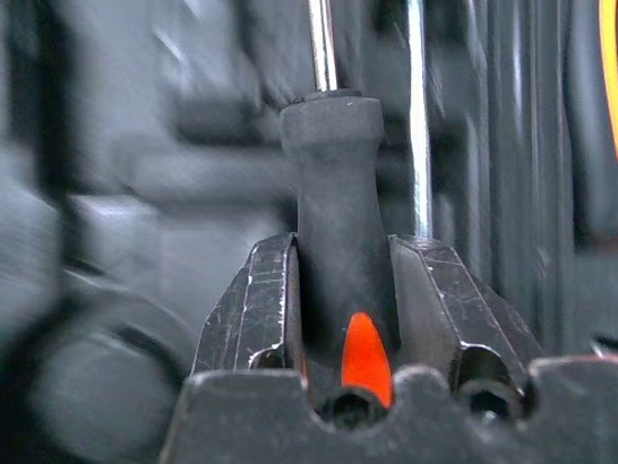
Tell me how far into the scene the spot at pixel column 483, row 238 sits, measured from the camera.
The spot at pixel column 483, row 238 sits 117 mm from the camera.

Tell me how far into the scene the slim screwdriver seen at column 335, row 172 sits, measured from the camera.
The slim screwdriver seen at column 335, row 172 sits 90 mm from the camera.

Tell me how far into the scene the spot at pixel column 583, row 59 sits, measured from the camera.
The spot at pixel column 583, row 59 sits 119 mm from the camera.

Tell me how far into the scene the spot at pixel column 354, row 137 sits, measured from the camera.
The spot at pixel column 354, row 137 sits 88 mm from the camera.

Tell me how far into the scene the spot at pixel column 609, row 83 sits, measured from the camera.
The spot at pixel column 609, row 83 sits 119 mm from the camera.

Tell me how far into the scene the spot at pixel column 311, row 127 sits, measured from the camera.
The spot at pixel column 311, row 127 sits 89 mm from the camera.

